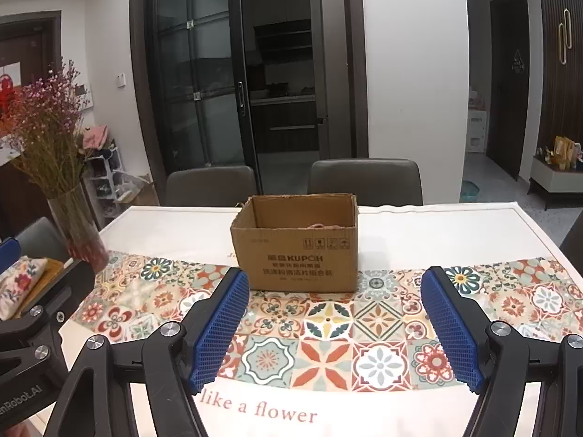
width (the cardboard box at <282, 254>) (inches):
8.9
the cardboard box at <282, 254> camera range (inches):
20.0
